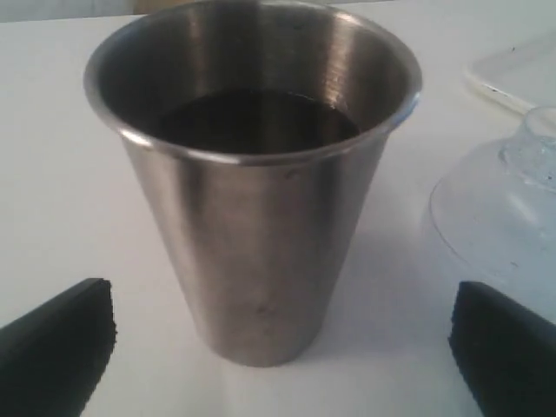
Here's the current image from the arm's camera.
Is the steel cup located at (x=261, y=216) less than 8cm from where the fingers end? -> Yes.
